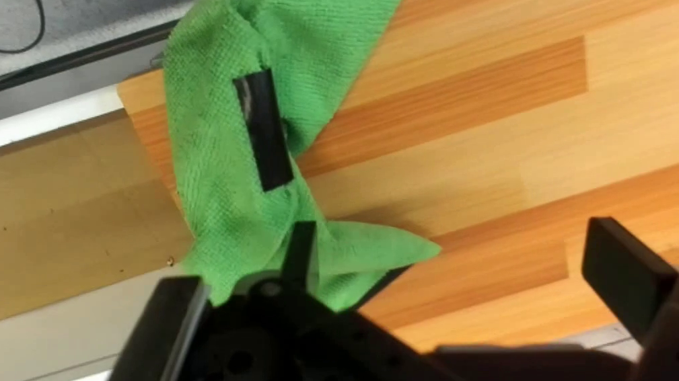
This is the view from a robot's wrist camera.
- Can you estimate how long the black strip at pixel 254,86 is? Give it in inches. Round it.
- 2 inches
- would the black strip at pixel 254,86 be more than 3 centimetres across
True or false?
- false
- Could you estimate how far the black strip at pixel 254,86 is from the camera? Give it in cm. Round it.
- 21 centimetres
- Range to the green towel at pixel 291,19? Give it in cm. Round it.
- 21 centimetres
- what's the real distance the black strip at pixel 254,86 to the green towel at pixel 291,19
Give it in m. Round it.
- 0.03 metres
